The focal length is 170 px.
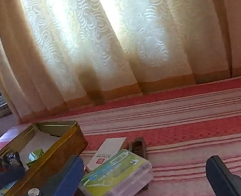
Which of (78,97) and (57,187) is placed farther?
(78,97)

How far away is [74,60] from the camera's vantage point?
51.9 centimetres

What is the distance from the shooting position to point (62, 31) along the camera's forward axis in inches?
19.17

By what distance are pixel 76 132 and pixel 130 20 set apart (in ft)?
0.97

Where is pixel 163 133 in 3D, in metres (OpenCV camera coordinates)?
(0.074, 0.061, 0.284)

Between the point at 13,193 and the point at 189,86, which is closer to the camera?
the point at 13,193

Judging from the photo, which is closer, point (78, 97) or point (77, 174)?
point (77, 174)

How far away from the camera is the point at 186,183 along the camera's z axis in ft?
0.56

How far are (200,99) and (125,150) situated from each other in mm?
230

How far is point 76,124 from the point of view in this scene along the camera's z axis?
0.32 metres

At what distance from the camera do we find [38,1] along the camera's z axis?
0.42 metres

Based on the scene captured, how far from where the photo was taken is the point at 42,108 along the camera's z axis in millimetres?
592

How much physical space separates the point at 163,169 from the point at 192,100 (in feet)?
0.67

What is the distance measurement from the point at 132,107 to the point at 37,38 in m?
0.35

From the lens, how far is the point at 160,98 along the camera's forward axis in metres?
0.42

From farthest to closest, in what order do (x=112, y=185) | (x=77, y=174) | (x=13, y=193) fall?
(x=13, y=193) > (x=112, y=185) > (x=77, y=174)

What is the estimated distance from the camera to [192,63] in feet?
1.36

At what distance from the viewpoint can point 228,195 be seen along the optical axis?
0.207 ft

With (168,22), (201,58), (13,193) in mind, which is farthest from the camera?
(201,58)

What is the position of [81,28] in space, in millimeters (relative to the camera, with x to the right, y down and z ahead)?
(-111, -191, 432)

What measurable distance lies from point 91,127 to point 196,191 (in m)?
0.29

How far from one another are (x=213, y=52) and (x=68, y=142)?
394 millimetres

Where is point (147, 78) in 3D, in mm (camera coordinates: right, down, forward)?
(72, -54, 464)
